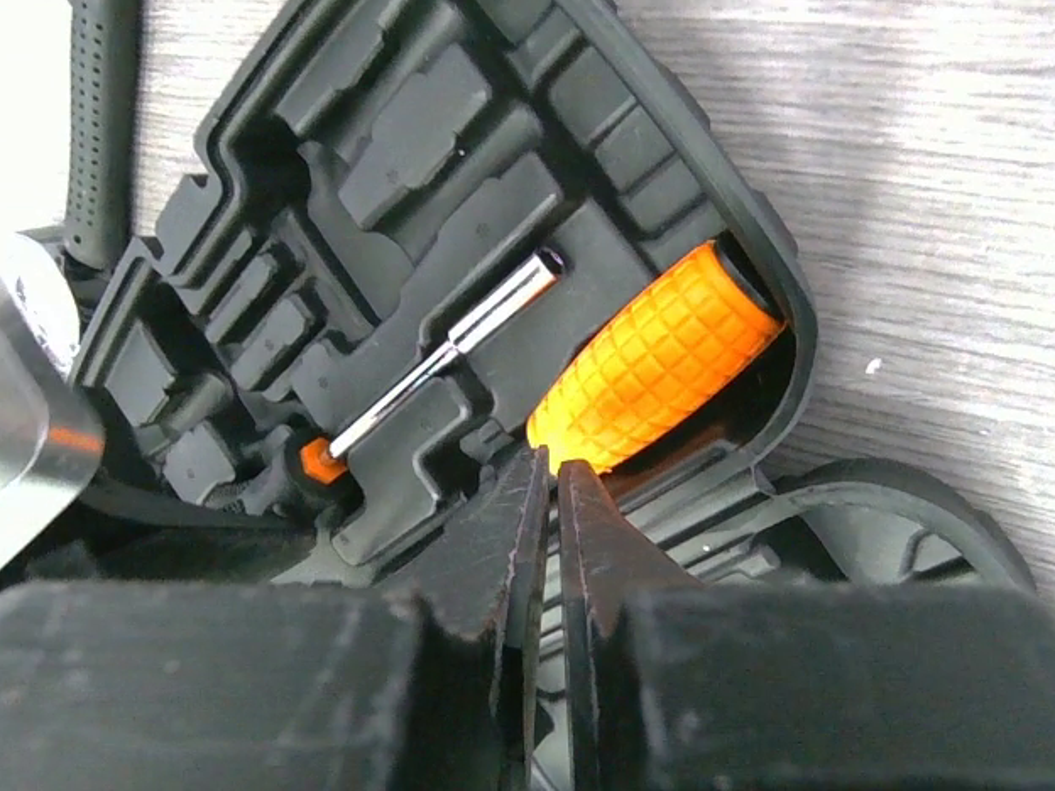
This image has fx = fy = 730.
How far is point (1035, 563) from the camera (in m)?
0.160
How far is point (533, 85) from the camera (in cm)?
16.7
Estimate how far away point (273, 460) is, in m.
0.242
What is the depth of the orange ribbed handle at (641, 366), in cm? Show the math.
Physical size ≈ 2.6 cm
Opposite edges: (607, 325), (685, 418)
Size in pixels = √((685 - 607)² + (418 - 325)²) = 121 px
Depth = focal length × physical size / size in pixels = 730 × 2.6 / 121 = 15.7 cm
